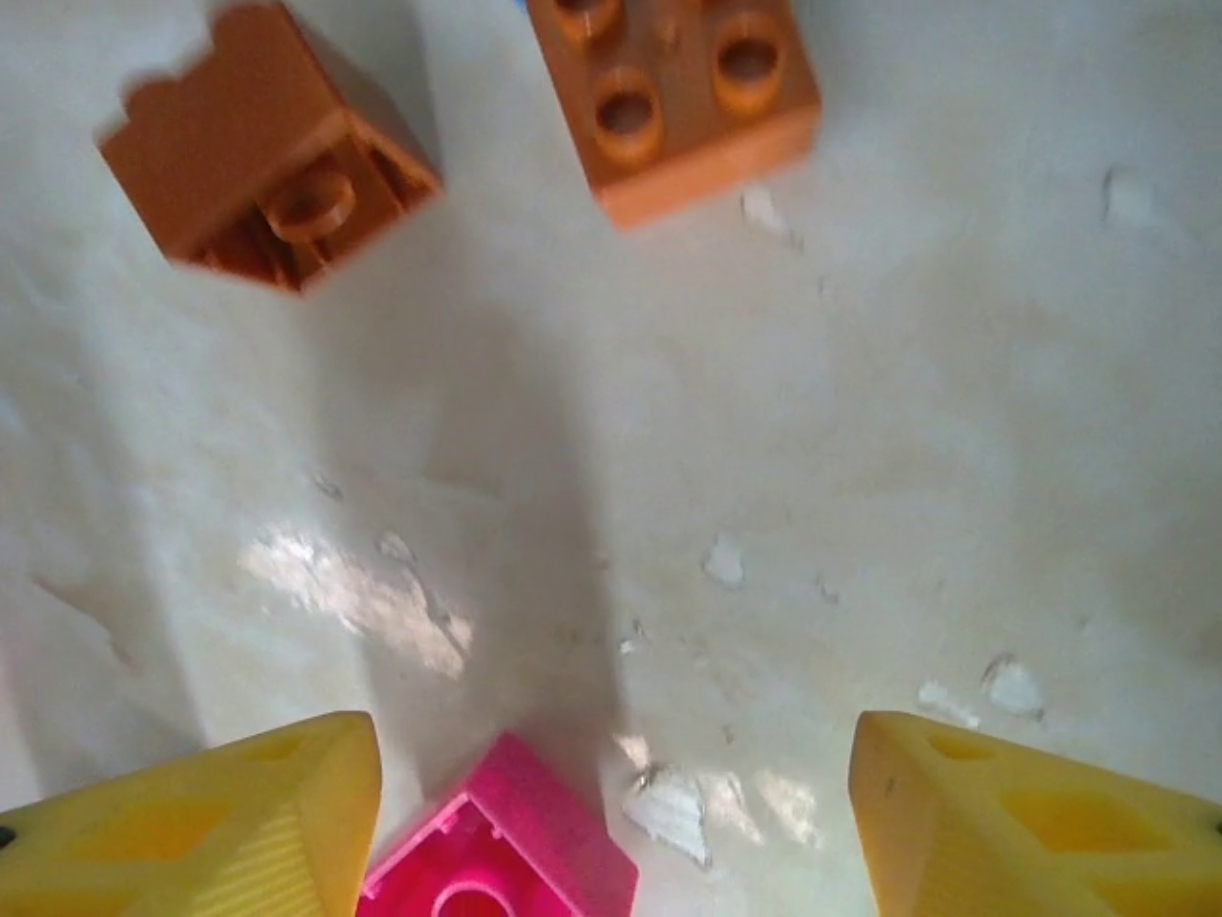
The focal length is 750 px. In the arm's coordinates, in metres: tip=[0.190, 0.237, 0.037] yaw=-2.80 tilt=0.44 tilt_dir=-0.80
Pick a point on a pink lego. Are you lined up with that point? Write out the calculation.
Pink lego: at (501, 854)
Where the gripper would land: (649, 674)
Offset right in the image ≈ -0.020 m
Offset up in the image ≈ -0.025 m
Image right, in the arm's axes = (cos(yaw), sin(yaw)) = (cos(-2.80), sin(-2.80)) = (-0.942, -0.335)
Image up, in the arm's axes = (-sin(yaw), cos(yaw)) = (0.335, -0.942)
Move = offset right * image right + offset up * image up = -0.020 * (-0.942, -0.335) + (-0.025) * (0.335, -0.942) = (0.010, 0.030) m
New position = tip + move = (0.190, 0.237) + (0.010, 0.030) = (0.200, 0.267) m
Length of the move = sqrt(0.010^2 + 0.030^2) = 0.032 m
Lined up (within 0.02 m)? 0.032 >= 0.02, so no
